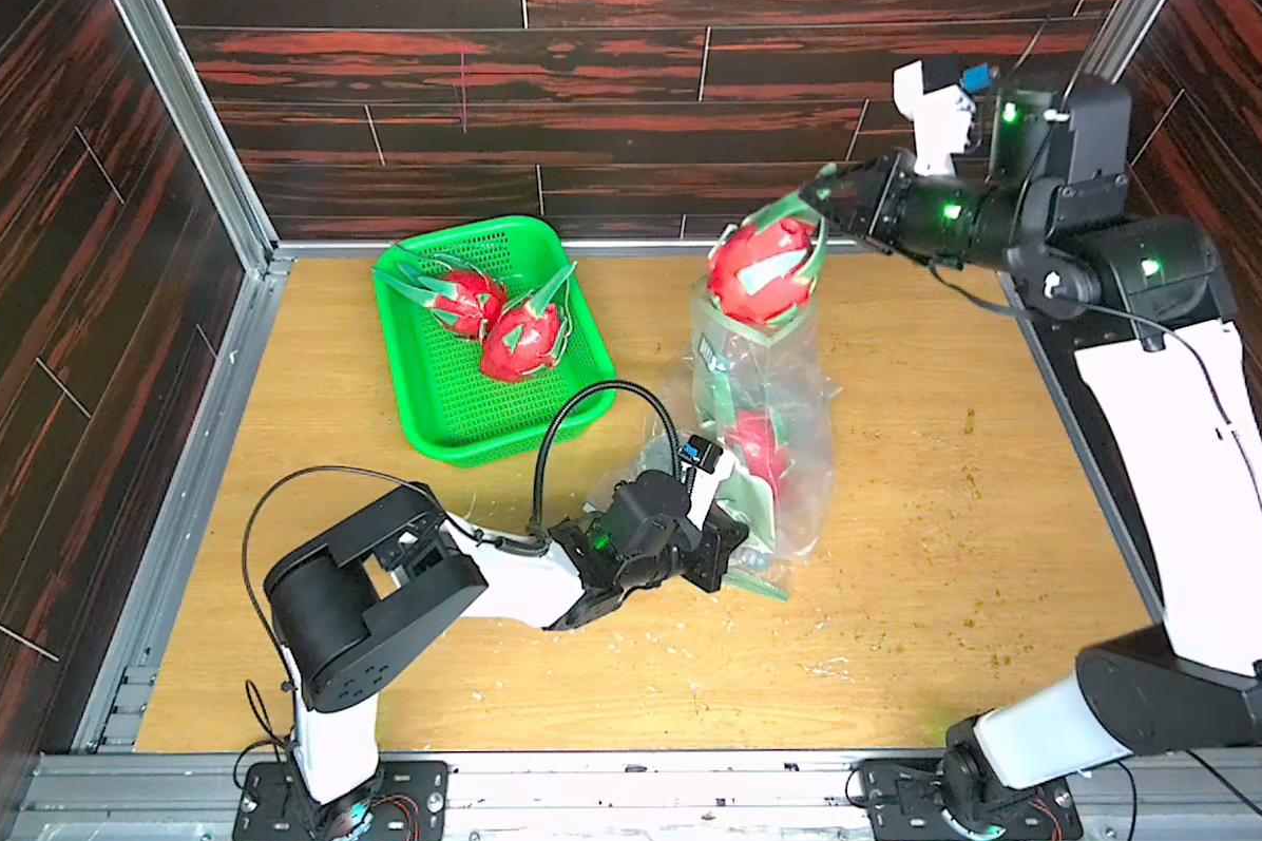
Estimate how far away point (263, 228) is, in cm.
123.5
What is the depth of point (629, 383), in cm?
82.0
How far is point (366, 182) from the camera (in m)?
1.140
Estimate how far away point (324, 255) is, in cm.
123.0
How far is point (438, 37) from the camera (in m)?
0.965
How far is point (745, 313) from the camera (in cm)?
73.7
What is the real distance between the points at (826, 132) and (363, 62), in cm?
63.3
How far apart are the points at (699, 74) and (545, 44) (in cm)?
20.4
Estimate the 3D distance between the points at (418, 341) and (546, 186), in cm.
30.2
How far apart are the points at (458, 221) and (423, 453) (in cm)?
38.1
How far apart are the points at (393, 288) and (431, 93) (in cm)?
26.7
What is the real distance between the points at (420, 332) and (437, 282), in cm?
10.6
